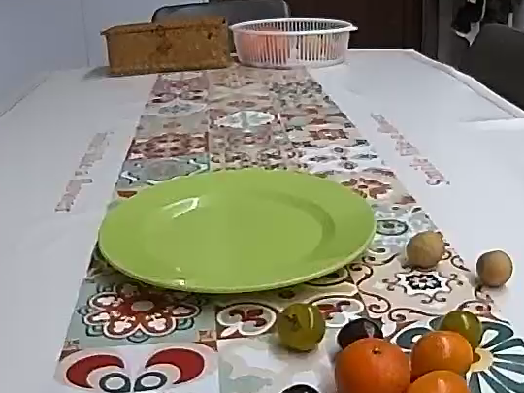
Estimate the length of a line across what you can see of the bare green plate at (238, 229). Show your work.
Physical size ≈ 21.9 cm
Edge pixels: (99, 230), (376, 230)
Apparent size = 376 - 99 = 277 px
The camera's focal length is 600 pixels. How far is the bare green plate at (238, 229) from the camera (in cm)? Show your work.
Distance = focal length × physical size / apparent size = 600 × 21.9 / 277 = 47.4 cm
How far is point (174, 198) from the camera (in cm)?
53.4
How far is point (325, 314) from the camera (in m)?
0.386
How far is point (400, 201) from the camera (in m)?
0.544
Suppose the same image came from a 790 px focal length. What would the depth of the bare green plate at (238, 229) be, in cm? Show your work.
Distance = focal length × physical size / apparent size = 790 × 21.9 / 277 = 62.5 cm
